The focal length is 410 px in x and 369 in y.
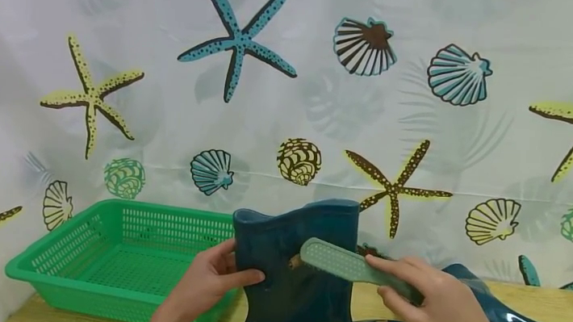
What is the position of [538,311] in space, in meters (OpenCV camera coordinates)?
(0.434, 0.288, 0.688)

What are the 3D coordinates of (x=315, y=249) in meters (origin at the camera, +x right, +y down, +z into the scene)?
(0.033, 0.114, 0.465)

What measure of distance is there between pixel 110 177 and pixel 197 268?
404mm

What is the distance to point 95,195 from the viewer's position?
781mm

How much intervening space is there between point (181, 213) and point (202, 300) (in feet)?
1.111

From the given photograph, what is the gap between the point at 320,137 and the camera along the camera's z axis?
2.295ft

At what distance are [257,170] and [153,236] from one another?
0.869 feet

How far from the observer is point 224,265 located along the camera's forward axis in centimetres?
50.7

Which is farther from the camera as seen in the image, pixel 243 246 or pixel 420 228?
pixel 420 228

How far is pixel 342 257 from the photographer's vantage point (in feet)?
1.514

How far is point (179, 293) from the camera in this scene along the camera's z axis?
0.456 metres

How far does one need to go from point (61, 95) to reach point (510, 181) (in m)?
0.752

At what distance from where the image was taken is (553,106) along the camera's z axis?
0.631 metres

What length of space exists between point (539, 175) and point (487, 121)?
0.143 metres

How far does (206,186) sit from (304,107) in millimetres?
265

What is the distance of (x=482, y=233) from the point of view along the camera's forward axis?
0.738 metres

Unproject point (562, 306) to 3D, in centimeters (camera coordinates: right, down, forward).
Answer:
(48.3, 28.3, 70.1)

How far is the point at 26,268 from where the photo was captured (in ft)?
1.983

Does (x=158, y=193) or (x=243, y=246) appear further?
(x=158, y=193)

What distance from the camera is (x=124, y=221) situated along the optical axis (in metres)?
0.791
